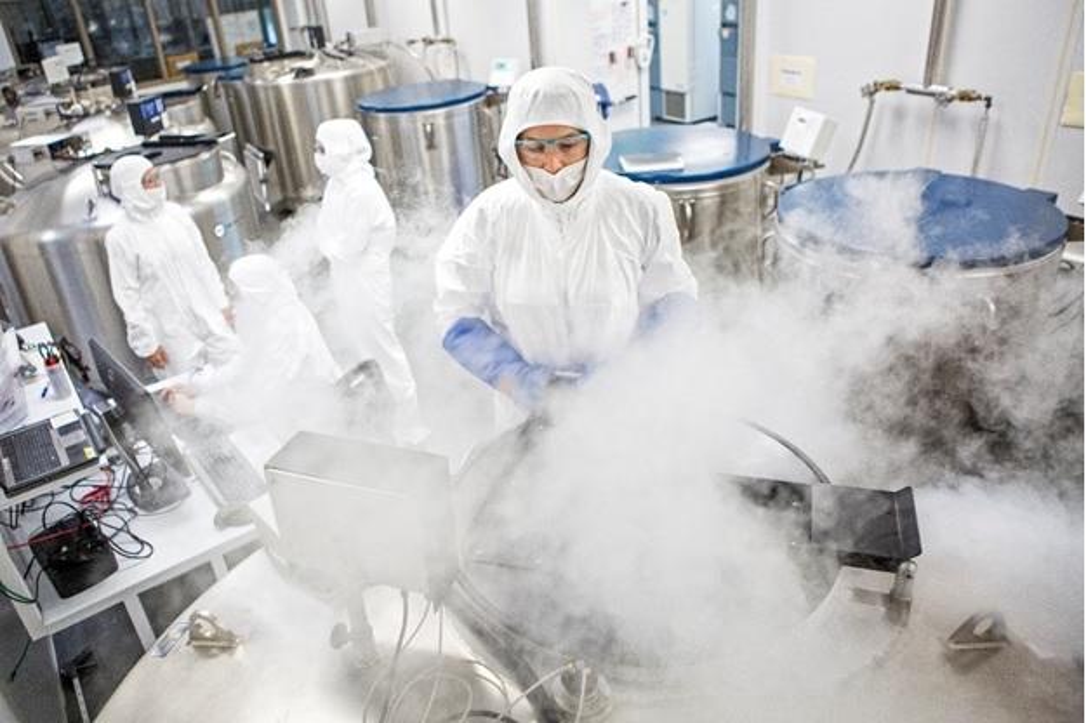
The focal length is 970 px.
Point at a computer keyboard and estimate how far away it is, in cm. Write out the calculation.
Pixel: (228, 471)
Opposite edges: (197, 444), (256, 497)
Size in pixels = sqrt((256 - 197)^2 + (497 - 444)^2) = 79 px
Physical size ≈ 24.3 cm
Depth = focal length * physical size / size in pixels = 970 * 24.3 / 79 = 298.4 cm
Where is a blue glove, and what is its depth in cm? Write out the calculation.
Pixel: (497, 362)
Opposite edges: (449, 329), (543, 395)
Size in pixels = sqrt((543 - 449)^2 + (395 - 329)^2) = 115 px
Physical size ≈ 28.7 cm
Depth = focal length * physical size / size in pixels = 970 * 28.7 / 115 = 242.1 cm
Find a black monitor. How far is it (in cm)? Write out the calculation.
Pixel: (136, 412)
Opposite edges: (91, 339), (181, 475)
Size in pixels = sqrt((181 - 91)^2 + (475 - 339)^2) = 163 px
Physical size ≈ 43.6 cm
Depth = focal length * physical size / size in pixels = 970 * 43.6 / 163 = 259.5 cm
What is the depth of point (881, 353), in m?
2.41
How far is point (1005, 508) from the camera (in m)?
1.91
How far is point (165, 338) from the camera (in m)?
4.09
